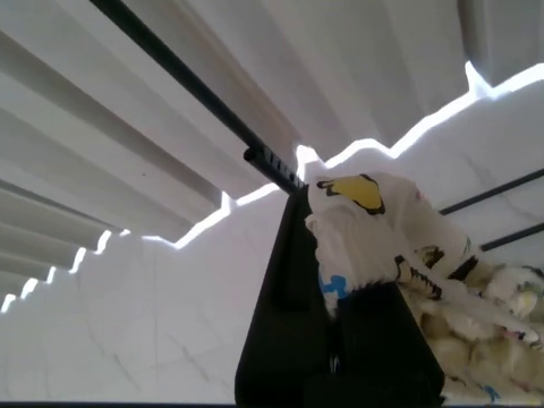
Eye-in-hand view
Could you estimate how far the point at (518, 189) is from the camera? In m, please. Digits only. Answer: 1.04
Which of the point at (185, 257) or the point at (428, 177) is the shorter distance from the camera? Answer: point at (428, 177)
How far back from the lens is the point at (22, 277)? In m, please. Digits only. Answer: 1.83
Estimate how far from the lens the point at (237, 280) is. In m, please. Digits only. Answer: 1.38
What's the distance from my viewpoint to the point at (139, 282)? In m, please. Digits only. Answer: 1.59
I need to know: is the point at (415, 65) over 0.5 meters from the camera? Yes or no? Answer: Yes
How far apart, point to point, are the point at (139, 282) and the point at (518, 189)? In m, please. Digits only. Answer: 1.44
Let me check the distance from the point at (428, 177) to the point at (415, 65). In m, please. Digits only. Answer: 0.36
